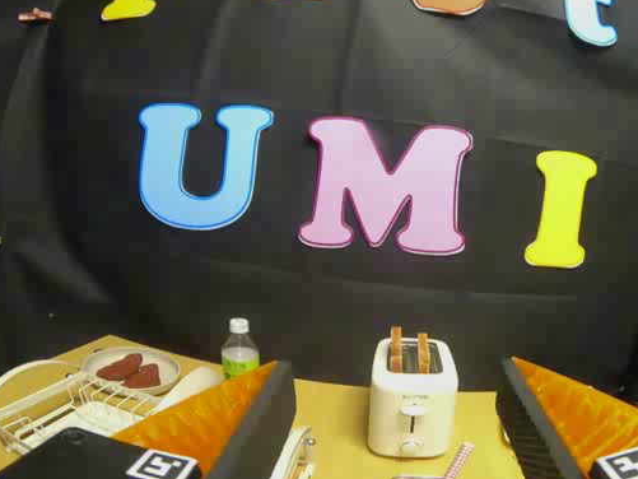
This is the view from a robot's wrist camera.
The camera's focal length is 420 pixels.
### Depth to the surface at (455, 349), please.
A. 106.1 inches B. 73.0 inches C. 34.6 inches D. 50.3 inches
C.

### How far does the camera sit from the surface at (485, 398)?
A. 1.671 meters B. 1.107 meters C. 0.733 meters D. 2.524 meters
C.

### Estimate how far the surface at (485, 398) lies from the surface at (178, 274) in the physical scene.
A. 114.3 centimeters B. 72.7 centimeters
B.

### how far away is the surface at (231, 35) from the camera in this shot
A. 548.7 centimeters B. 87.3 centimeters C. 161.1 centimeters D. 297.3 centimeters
B.

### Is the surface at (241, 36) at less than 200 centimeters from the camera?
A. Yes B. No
A.

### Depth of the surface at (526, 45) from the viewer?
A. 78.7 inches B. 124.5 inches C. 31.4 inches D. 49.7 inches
C.

